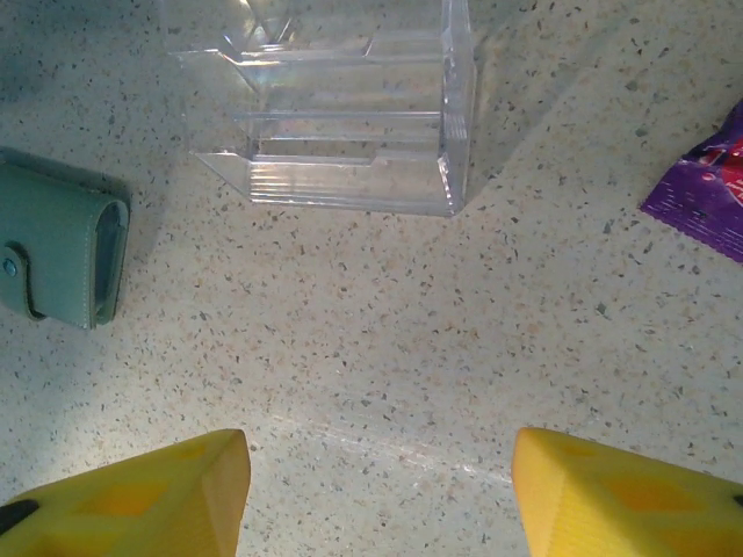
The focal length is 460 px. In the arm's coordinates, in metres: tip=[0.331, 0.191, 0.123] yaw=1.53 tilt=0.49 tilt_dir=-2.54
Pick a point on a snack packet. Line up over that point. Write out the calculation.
Snack packet: pixel (698, 197)
Spot straight below the gripper: (457, 345)
Gap right in the picture ≈ 0.086 m
Gap up in the picture ≈ 0.059 m
Picture right, in the arm's axes = (cos(yaw), sin(yaw)) = (cos(1.53), sin(1.53)) = (0.041, 0.999)
Picture up, in the arm's axes = (-sin(yaw), cos(yaw)) = (-0.999, 0.041)
Move = gap right × picture right + gap up × picture up = 0.086 × (0.041, 0.999) + 0.059 × (-0.999, 0.041) = (-0.055, 0.088) m
Target = tip + move = (0.331, 0.191) + (-0.055, 0.088) = (0.276, 0.279) m
Distance to move = √((-0.055)² + 0.088²) = 0.104 m
Lined up before moving (within 0.02 m)? 0.104 ≥ 0.02, so no
